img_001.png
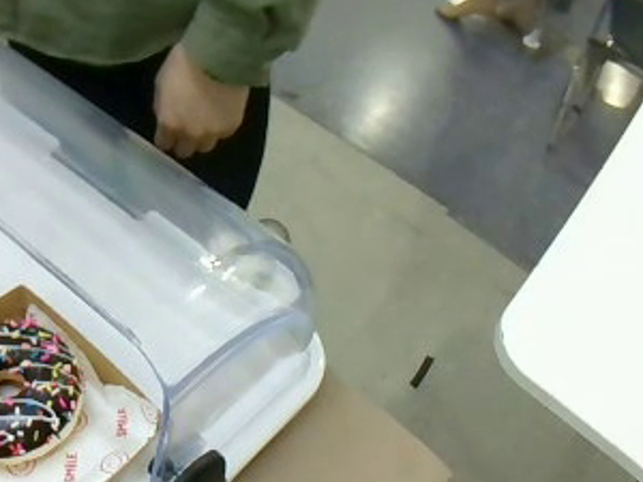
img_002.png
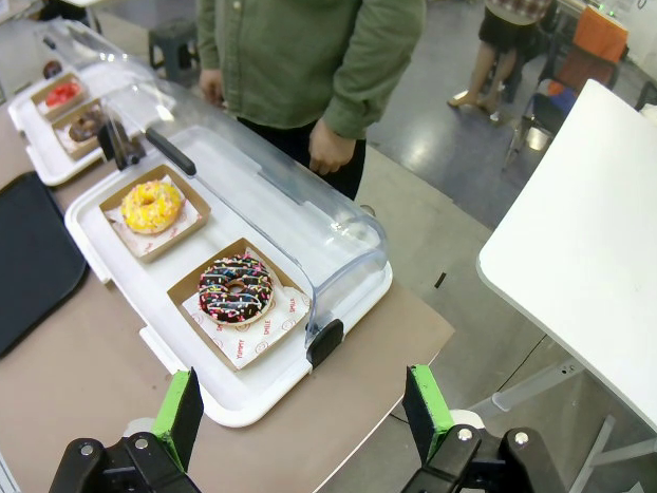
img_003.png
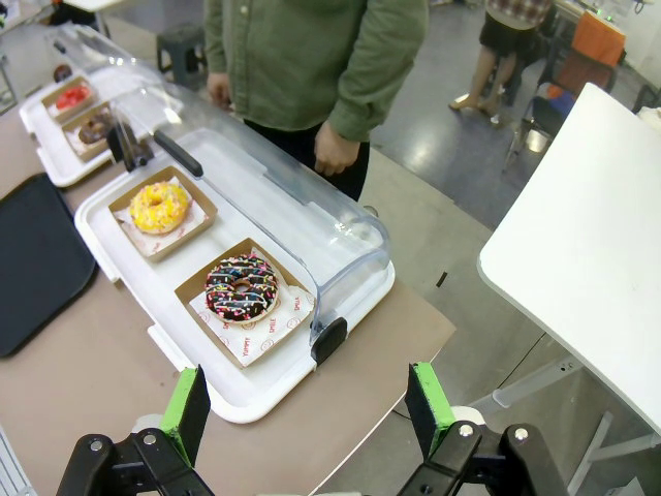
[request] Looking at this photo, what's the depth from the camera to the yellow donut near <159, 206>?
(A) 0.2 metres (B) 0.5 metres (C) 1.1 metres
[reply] (B) 0.5 metres
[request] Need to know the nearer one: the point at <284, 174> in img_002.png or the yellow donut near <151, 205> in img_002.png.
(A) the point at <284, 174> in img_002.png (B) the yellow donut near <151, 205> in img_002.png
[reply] (A) the point at <284, 174> in img_002.png
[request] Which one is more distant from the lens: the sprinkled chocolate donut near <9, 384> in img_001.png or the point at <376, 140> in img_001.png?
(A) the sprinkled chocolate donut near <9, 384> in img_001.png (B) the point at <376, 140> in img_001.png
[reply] (B) the point at <376, 140> in img_001.png
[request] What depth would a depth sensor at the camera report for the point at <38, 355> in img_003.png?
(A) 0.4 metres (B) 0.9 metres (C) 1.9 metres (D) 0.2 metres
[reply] (A) 0.4 metres
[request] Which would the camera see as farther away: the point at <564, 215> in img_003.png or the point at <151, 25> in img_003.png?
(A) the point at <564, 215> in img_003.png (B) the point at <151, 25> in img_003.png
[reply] (B) the point at <151, 25> in img_003.png
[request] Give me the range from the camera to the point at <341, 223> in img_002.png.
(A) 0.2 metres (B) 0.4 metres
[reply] (B) 0.4 metres
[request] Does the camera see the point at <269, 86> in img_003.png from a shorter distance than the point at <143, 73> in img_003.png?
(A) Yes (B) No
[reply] (B) No
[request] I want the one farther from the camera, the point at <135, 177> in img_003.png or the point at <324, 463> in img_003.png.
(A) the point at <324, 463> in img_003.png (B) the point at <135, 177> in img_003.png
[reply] (B) the point at <135, 177> in img_003.png
